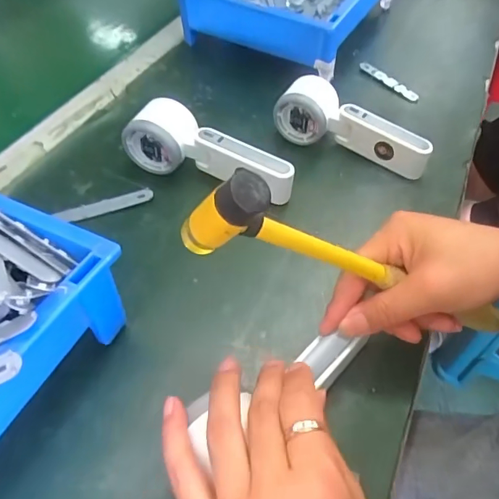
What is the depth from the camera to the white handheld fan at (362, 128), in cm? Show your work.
Opposite edges: (278, 98), (424, 171)
Actual size across the view ≈ 17.5 cm
Apparent size = √((424 - 278)² + (171 - 98)²) = 163 px
Focal length ≈ 460 px
Distance = focal length × actual size / apparent size = 460 × 17.5 / 163 = 49.4 cm
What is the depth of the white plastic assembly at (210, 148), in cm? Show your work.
Opposite edges: (131, 119), (285, 203)
Actual size across the view ≈ 17.1 cm
Apparent size = √((285 - 131)² + (203 - 119)²) = 175 px
Distance = focal length × actual size / apparent size = 460 × 17.1 / 175 = 44.9 cm
